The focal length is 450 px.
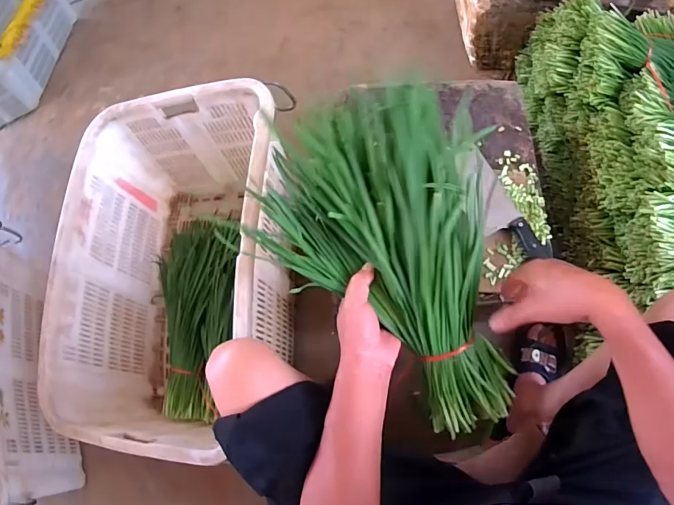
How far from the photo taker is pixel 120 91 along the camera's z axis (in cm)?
142.7

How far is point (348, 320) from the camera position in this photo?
0.519 metres

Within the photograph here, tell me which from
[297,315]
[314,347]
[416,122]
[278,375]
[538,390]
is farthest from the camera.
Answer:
[297,315]

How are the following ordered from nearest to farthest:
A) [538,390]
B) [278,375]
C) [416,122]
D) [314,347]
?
[416,122]
[278,375]
[538,390]
[314,347]

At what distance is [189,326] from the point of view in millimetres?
954

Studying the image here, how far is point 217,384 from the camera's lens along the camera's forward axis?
20.82 inches

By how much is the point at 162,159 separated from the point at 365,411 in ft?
2.746

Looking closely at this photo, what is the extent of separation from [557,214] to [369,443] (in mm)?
718

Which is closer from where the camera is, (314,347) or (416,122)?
(416,122)

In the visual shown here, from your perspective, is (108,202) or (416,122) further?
(108,202)

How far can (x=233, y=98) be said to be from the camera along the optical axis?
0.845m

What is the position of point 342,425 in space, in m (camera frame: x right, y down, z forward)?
(0.000, 0.192, 0.478)

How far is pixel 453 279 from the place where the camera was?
1.621ft

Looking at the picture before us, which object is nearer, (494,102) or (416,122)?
(416,122)

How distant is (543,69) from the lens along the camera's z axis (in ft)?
2.745

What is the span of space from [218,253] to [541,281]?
0.714 meters

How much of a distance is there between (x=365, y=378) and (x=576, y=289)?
250mm

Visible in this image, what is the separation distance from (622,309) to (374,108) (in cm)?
34.0

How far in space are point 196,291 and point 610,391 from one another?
82.9cm

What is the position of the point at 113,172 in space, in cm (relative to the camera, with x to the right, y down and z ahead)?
(-53.4, -17.8, 95.7)

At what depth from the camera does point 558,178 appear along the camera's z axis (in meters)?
0.919

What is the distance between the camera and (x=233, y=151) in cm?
100.5

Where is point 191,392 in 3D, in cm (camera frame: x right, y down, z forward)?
(-32.3, 29.5, 90.6)
